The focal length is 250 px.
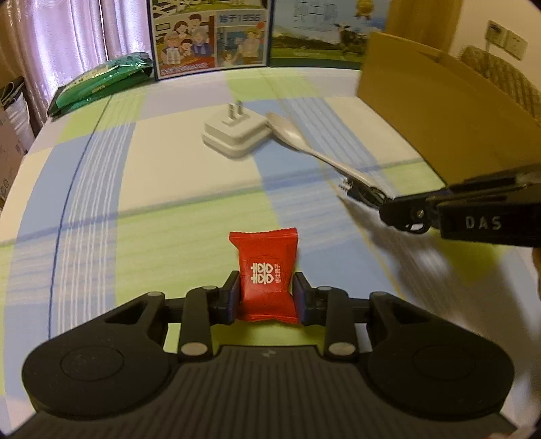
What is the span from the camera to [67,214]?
204 millimetres

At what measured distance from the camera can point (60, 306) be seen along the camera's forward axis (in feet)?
0.488

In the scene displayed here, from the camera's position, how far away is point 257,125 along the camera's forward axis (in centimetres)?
26.2

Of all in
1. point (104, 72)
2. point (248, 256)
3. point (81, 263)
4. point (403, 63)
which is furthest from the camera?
point (104, 72)

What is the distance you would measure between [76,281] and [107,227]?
2.34 inches

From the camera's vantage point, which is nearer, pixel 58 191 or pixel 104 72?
pixel 58 191

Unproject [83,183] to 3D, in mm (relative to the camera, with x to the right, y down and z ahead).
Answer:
(-213, -37, 232)

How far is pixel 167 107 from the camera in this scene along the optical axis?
0.332m

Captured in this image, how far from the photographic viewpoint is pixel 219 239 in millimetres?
206

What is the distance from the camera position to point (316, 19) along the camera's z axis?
0.382 m

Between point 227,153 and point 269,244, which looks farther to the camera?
point 227,153

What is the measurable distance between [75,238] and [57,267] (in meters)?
0.035

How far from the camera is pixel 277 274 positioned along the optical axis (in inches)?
5.82

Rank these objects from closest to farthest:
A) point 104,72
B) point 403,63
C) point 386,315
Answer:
point 386,315 < point 403,63 < point 104,72

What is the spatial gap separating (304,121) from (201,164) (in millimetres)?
157

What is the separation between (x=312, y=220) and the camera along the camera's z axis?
0.225 metres

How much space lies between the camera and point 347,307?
3.34 inches

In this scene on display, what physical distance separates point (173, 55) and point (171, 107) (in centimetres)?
13.7

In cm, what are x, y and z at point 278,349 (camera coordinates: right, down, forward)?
(0.3, 3.6, 6.2)

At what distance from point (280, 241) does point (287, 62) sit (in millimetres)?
443

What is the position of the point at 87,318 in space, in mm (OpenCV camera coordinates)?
(-142, 81, 149)

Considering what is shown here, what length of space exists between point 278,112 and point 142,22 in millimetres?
1178

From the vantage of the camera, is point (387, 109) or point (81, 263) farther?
point (387, 109)
